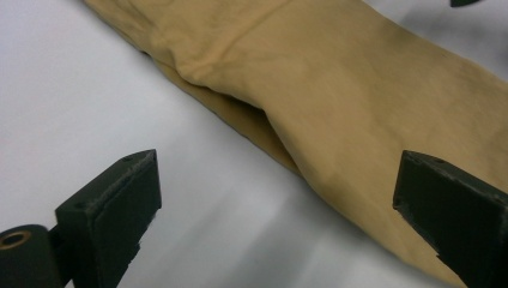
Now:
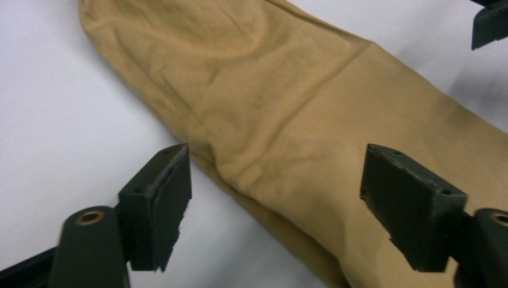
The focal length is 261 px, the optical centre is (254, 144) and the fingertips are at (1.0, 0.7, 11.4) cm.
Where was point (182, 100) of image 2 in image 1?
[146, 18]
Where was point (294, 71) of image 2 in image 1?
[247, 0]
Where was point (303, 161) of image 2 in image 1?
[253, 66]
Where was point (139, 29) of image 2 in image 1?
out of view
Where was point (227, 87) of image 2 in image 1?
[184, 6]
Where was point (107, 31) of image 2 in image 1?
out of view
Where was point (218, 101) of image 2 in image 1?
[177, 17]
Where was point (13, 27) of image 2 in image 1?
out of view
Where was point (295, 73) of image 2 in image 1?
[248, 2]
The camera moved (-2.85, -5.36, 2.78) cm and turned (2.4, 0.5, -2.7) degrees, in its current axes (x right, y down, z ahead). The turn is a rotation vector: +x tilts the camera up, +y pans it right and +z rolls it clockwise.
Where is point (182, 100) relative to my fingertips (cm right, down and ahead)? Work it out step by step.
Same point in image 1: (146, 18)
Lens distortion: small
Without the rotation = (146, 18) rotated by (-2.4, -0.5, 2.7) degrees = (151, 26)
Shift in y = 26 - 100 = -74 px
Pixels from centre = 26 - 144 = -118 px
Depth = (focal length × move down - pixels from centre × move ahead) / shift = (261 × (-5.36) - (-118) × 2.78) / (-74) = (-1398.96 - (-328.04)) / (-74) = -1070.92 / (-74) = 14.5 cm
Right of the camera = (x - centre x) × depth / focal length = (182 - 254) × 14.5 / 261 = -4.0 cm
Down from the camera = (y - centre y) × depth / focal length = (100 - 144) × 14.5 / 261 = -2.4 cm
Offset = (right, down, depth) - fingertips = (-4.0, -2.4, 14.5) - (1.0, 0.7, 11.4) = (-5.0, -3.1, 3.1) cm
Between the fingers? no
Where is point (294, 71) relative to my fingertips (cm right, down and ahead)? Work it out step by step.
Same point in image 1: (247, 0)
Lens distortion: small
Without the rotation = (247, 0) rotated by (-2.4, -0.5, 2.7) degrees = (251, 14)
Shift in y = 14 - 71 = -57 px
Pixels from centre = 14 - 144 = -130 px
Depth = (focal length × move down - pixels from centre × move ahead) / shift = (261 × (-5.36) - (-130) × 2.78) / (-57) = (-1398.96 - (-361.4)) / (-57) = -1037.56 / (-57) = 18.2 cm
Right of the camera = (x - centre x) × depth / focal length = (294 - 254) × 18.2 / 261 = 2.8 cm
Down from the camera = (y - centre y) × depth / focal length = (71 - 144) × 18.2 / 261 = -5.1 cm
Offset = (right, down, depth) - fingertips = (2.8, -5.1, 18.2) - (1.0, 0.7, 11.4) = (1.8, -5.8, 6.8) cm
Between the fingers? no
